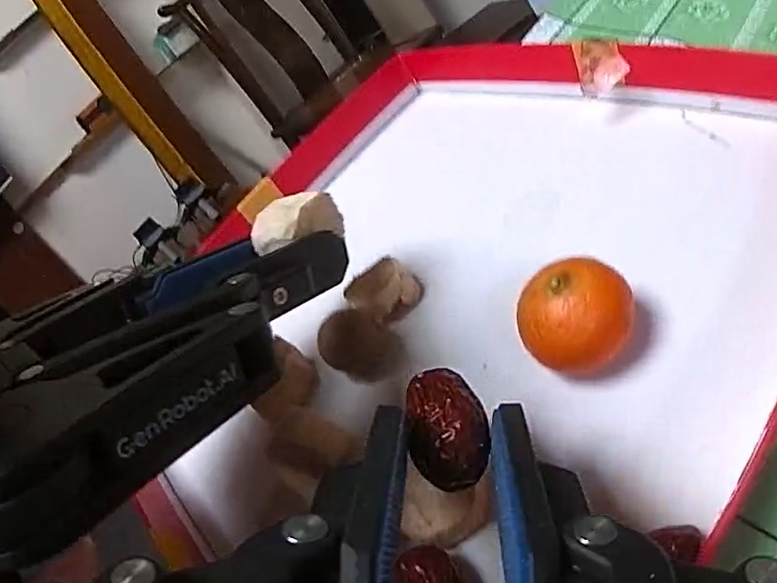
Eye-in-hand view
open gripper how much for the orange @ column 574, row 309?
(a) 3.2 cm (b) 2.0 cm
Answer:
(a)
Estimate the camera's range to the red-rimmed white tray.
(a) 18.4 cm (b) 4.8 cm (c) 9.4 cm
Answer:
(a)
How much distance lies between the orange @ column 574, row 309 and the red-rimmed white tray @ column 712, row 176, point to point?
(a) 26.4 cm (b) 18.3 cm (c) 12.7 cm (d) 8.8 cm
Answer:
(d)
